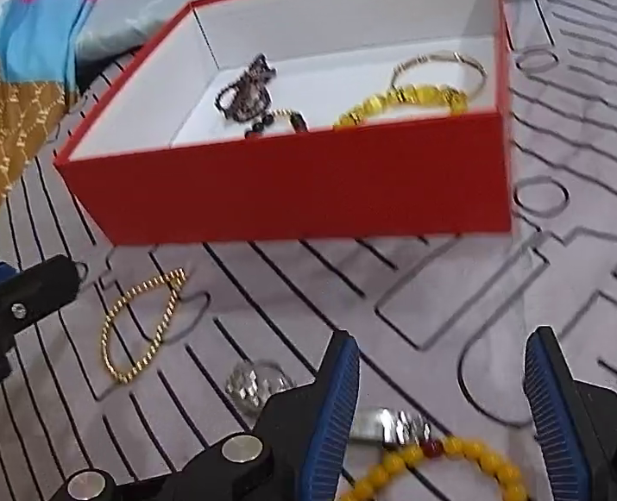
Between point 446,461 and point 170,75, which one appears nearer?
point 446,461

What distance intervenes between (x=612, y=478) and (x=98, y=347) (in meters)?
0.252

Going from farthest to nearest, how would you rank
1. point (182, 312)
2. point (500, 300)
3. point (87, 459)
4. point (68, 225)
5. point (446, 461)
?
1. point (68, 225)
2. point (182, 312)
3. point (87, 459)
4. point (500, 300)
5. point (446, 461)

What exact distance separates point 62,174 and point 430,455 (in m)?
0.227

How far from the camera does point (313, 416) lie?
93 millimetres

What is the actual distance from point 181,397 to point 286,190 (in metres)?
0.103

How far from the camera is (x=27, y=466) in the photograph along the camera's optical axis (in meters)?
0.232

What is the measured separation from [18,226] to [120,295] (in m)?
0.150

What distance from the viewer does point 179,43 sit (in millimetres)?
364

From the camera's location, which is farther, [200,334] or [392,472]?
[200,334]

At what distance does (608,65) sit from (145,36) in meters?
0.405

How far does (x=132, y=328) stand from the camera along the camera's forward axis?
10.41 inches

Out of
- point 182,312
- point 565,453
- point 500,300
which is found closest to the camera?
point 565,453

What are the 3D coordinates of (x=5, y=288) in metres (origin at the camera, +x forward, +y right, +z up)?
(0.168, -0.109, -0.015)

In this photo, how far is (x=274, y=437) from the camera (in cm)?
8.9

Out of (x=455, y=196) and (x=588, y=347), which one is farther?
(x=455, y=196)

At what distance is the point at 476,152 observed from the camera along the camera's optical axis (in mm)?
190

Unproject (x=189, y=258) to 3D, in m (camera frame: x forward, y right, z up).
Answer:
(0.281, -0.064, -0.005)

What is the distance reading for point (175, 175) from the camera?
24.2cm

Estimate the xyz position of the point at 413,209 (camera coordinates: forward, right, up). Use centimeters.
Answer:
(22.4, 4.5, 1.8)

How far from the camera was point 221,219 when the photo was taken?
0.262 metres

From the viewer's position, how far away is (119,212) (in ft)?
0.921

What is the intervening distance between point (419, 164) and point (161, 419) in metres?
0.156
